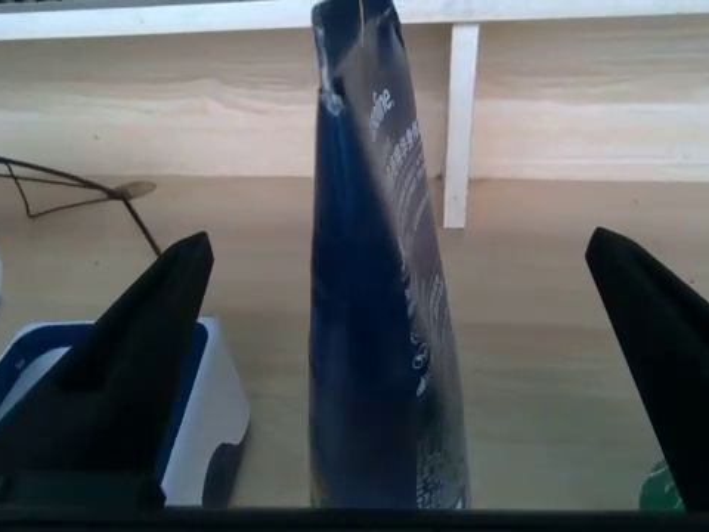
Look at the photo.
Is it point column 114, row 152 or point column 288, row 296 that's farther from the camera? Point column 114, row 152
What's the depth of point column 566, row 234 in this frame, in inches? 14.9 in
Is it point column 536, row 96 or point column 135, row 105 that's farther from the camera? Point column 135, row 105
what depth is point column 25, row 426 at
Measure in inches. 2.7 in
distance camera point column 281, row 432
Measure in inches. 9.6 in
